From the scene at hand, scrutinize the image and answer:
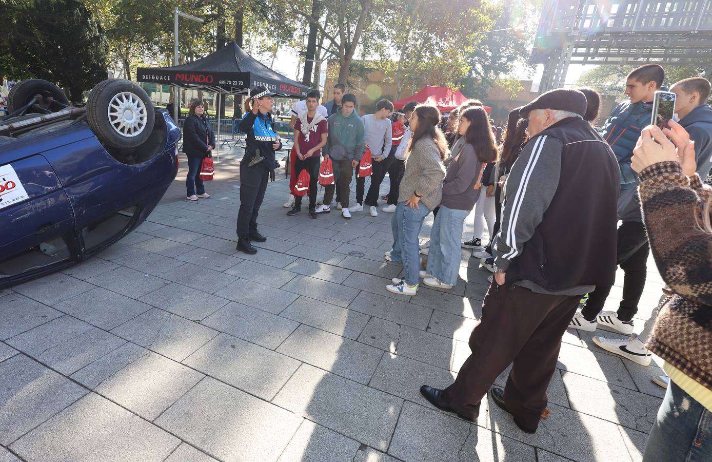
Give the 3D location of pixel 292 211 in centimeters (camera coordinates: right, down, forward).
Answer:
(-109, -34, 634)

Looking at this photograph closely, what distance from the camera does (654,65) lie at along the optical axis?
2947 millimetres

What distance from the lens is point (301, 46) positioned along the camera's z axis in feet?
69.7

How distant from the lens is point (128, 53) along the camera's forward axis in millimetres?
26750

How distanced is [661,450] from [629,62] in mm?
17454

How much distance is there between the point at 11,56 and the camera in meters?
17.8

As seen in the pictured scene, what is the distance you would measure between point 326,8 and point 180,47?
10.7 m

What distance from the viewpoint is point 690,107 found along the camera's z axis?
9.29ft

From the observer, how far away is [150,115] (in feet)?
12.6

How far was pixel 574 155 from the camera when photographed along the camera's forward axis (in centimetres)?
168

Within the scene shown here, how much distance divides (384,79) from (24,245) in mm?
28409

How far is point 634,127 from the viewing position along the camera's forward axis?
10.1 ft

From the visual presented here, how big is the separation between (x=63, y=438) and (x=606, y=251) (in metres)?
2.82

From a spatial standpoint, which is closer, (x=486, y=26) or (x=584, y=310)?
(x=584, y=310)

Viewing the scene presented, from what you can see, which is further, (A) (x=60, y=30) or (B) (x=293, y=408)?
(A) (x=60, y=30)

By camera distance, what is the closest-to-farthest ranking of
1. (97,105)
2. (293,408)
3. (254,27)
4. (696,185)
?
(696,185) → (293,408) → (97,105) → (254,27)

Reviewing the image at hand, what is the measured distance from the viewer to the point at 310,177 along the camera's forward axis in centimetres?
617

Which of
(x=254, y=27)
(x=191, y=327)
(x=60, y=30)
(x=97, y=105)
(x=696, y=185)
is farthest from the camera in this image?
(x=254, y=27)

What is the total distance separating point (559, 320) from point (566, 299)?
14 centimetres

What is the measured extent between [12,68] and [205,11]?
988cm

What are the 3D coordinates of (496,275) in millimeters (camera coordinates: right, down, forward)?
(721, 228, 1900)

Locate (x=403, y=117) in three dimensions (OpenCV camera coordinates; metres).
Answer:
(0.97, -2.31, 7.52)

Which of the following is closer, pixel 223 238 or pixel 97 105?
pixel 97 105
